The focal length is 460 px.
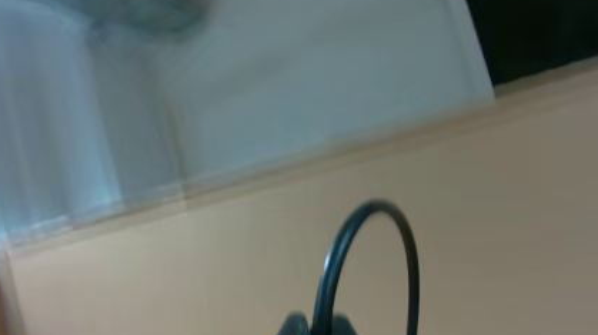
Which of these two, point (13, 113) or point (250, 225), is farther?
point (13, 113)

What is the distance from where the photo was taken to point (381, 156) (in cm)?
64.6

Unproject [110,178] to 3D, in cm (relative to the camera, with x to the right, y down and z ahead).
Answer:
(-96.3, 5.8, 241.5)

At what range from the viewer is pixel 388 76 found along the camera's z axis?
2190 mm

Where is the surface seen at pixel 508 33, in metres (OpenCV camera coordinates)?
(0.912, -0.583, 1.962)

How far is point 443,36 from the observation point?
6.815 feet

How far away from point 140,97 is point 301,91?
94.6 cm

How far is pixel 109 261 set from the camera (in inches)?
34.48

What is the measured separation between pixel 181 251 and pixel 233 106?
1.820m

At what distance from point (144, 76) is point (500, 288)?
2.512 meters

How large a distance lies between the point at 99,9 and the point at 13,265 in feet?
5.782

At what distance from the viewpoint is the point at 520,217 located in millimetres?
568

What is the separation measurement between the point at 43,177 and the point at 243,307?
2.177 m

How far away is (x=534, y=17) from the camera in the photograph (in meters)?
1.913

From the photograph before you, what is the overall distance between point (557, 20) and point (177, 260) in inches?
72.55

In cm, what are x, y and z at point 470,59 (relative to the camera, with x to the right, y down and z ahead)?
(76.4, -48.3, 202.4)

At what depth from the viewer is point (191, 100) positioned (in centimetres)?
266.1

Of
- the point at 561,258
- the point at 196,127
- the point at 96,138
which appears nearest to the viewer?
the point at 561,258

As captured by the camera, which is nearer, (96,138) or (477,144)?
(477,144)

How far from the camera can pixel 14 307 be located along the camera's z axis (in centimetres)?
98.8

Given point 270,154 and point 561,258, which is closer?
point 561,258

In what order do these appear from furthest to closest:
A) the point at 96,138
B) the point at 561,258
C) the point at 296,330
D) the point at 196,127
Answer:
the point at 196,127 → the point at 96,138 → the point at 561,258 → the point at 296,330

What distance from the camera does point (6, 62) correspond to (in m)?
2.533
